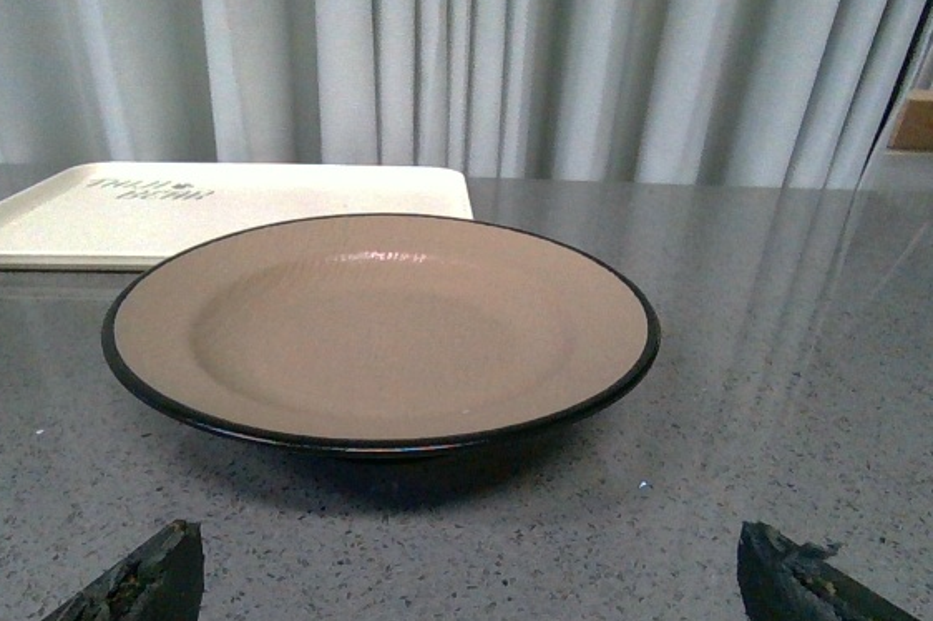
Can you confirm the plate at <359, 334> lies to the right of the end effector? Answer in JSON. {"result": false}
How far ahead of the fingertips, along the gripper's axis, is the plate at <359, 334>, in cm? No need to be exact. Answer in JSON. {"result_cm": 22}
